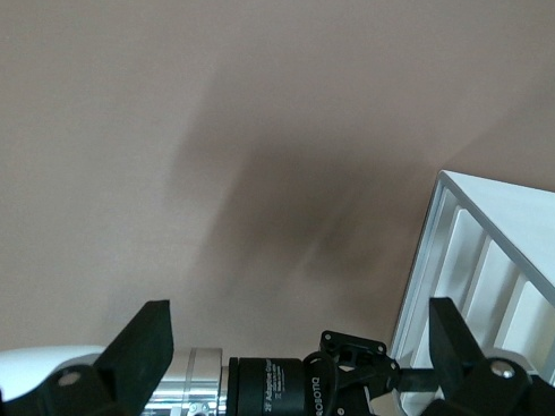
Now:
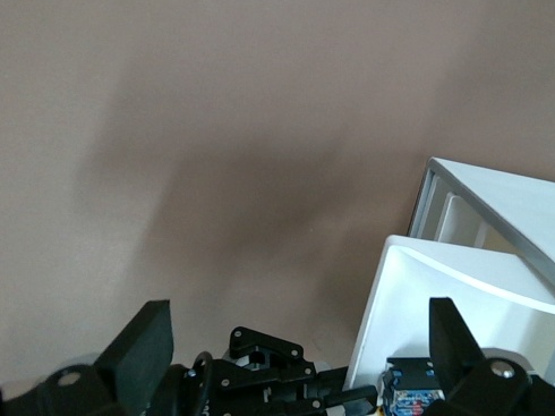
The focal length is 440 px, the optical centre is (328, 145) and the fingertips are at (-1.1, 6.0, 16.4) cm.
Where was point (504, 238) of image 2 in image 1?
[503, 251]
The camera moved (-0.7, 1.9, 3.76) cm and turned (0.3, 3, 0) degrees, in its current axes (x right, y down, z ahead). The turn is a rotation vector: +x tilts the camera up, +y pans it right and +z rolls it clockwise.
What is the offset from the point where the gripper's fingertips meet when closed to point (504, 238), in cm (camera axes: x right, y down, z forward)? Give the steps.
Match in image 1: (503, 251)
Lens distortion: small
Without the rotation = (503, 251) rotated by (-0.3, -3, 0) degrees = (477, 251)
Parallax in x = 477 - 504 = -27 px
Pixels from centre = 477 - 328 = 149 px
Depth = (focal length × move right - pixels from centre × move ahead) / parallax = (440 × (-0.7) - 149 × 3.76) / (-27) = (-308 - 560.24) / (-27) = -868.24 / (-27) = 32.2 cm
Right of the camera = (x - centre x) × depth / focal length = (504 - 328) × 32.2 / 440 = 12.9 cm
Down from the camera = (y - centre y) × depth / focal length = (238 - 145) × 32.2 / 440 = 6.8 cm
From the fingertips = (right, down, depth) - fingertips = (12.9, 6.8, 32.2) - (-1.1, 6.0, 16.4) = (14.0, 0.8, 15.8) cm
Between the fingers? no
